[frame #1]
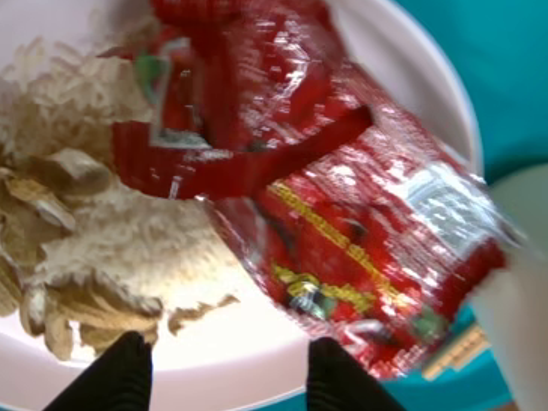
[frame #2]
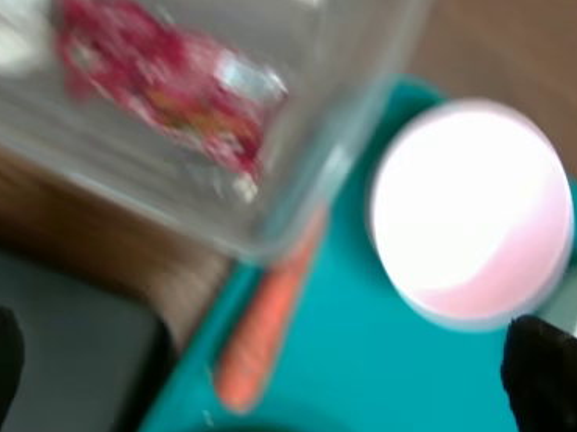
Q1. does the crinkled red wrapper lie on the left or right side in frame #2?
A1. left

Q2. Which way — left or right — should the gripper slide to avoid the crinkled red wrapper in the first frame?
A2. left

